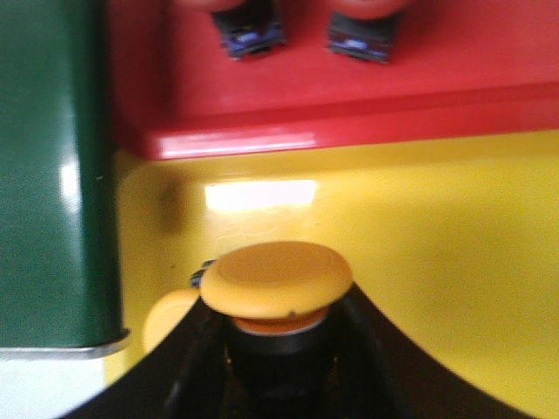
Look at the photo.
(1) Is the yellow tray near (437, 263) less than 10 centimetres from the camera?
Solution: No
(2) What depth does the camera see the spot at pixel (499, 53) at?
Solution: 20.7 centimetres
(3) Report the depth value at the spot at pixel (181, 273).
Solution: 24.5 centimetres
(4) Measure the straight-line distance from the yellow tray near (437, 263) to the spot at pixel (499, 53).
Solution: 10.7 centimetres
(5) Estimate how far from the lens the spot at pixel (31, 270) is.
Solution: 18.3 centimetres
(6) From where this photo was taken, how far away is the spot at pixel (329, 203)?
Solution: 22.7 centimetres
